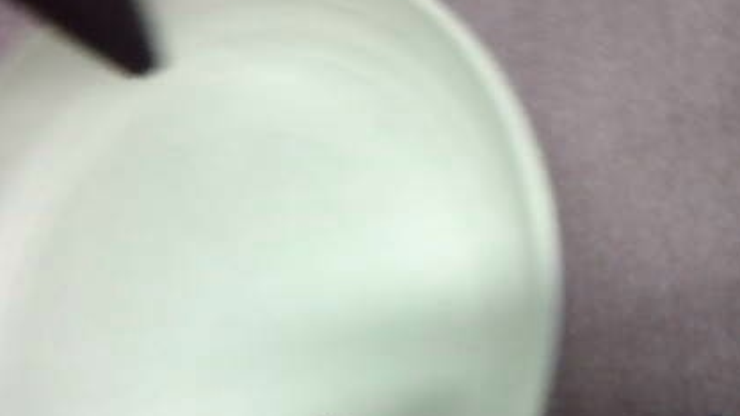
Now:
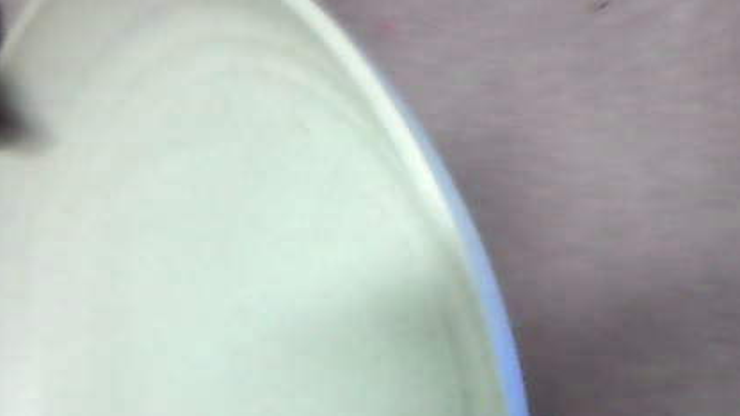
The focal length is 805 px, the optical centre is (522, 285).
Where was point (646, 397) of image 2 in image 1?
[647, 305]
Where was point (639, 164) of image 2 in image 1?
[657, 91]
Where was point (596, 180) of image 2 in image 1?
[615, 104]
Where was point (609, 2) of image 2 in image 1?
out of view
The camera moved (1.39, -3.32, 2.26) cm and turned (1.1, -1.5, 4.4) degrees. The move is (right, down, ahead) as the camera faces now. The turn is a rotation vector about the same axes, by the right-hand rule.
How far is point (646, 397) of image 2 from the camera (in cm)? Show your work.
Same point in image 1: (647, 305)
Lens distortion: small
Corrected for the turn = (647, 305) rotated by (-1.1, 1.5, -4.4) degrees = (671, 310)
Shift in y = 310 − 397 = -87 px
Pixels from centre = 310 − 285 = 25 px
Depth = (focal length × move down − pixels from centre × move ahead) ÷ shift = (805 × (-3.32) − 25 × 2.26) ÷ (-87) = (-2672.6 − 56.5) ÷ (-87) = -2729.1 ÷ (-87) = 31.4 cm
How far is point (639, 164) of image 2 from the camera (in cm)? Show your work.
Same point in image 1: (657, 91)
Lens distortion: small
Corrected for the turn = (657, 91) rotated by (-1.1, 1.5, -4.4) degrees = (663, 96)
Shift in y = 96 − 164 = -68 px
Pixels from centre = 96 − 285 = -189 px
Depth = (focal length × move down − pixels from centre × move ahead) ÷ shift = (805 × (-3.32) − (-189) × 2.26) ÷ (-68) = (-2672.6 − (-427.14)) ÷ (-68) = -2245.46 ÷ (-68) = 33.0 cm
